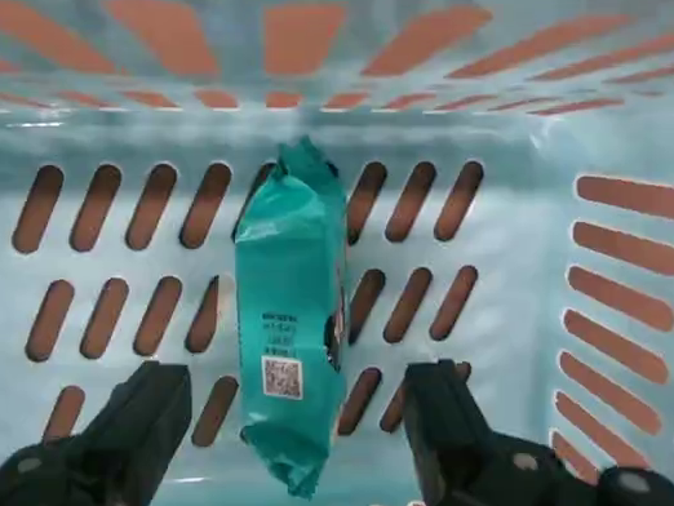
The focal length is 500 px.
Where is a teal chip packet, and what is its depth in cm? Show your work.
Location: (292, 328)
Edge pixels: (287, 145), (295, 495)
Size in the image = √((295 - 287)² + (495 - 145)²) = 350 px
True size ≈ 12.5 cm
Depth = focal length × true size / size in the image = 500 × 12.5 / 350 = 17.9 cm
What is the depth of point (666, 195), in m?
0.161
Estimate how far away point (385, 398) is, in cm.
23.4
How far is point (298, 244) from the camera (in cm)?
16.8
